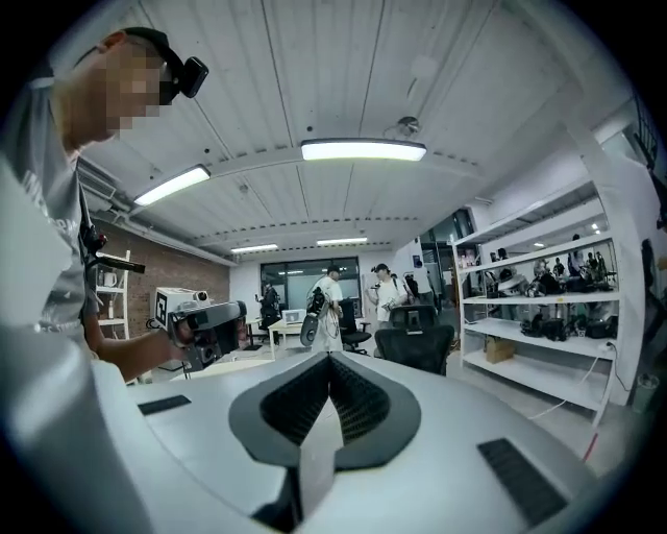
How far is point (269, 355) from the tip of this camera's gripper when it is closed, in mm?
4122

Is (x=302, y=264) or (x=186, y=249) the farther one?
(x=302, y=264)

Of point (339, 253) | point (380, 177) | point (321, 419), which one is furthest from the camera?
point (339, 253)

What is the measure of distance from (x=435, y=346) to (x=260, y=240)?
479.3cm

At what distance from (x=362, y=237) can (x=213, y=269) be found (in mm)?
4890

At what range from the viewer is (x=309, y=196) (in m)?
2.664

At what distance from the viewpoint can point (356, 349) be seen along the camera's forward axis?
316.2 cm

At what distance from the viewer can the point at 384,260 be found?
5.548 metres

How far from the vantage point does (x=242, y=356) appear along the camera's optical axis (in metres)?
3.382

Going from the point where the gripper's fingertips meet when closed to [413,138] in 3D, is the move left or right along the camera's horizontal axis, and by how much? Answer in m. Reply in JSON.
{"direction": "right", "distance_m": 1.075}

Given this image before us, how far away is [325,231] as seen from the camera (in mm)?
3829

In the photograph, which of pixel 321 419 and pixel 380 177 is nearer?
pixel 321 419

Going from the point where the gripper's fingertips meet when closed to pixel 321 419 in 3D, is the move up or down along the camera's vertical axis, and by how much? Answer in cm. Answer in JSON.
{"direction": "down", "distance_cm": 146.6}

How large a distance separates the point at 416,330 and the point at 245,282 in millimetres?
5730

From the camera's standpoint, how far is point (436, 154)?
1.608m

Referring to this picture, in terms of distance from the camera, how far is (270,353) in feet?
12.027

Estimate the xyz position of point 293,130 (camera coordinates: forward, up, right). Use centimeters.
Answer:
(135.5, 156.0, -34.5)

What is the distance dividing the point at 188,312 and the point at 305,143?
1578 millimetres

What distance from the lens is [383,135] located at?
143.1 cm

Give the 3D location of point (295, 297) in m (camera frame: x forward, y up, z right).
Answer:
(5.513, -0.811, -1.051)

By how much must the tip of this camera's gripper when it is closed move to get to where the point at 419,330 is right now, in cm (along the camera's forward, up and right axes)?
(77.0, -29.2, 59.4)

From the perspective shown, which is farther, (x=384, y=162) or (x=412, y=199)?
(x=412, y=199)

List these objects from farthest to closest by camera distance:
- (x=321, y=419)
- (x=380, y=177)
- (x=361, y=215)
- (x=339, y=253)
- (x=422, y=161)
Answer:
(x=339, y=253) → (x=361, y=215) → (x=380, y=177) → (x=422, y=161) → (x=321, y=419)

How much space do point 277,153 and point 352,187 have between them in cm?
136.1

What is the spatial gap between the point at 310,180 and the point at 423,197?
2258 millimetres

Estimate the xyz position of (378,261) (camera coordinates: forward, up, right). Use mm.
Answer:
(5528, 485, 1926)

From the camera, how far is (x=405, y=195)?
8.788 ft
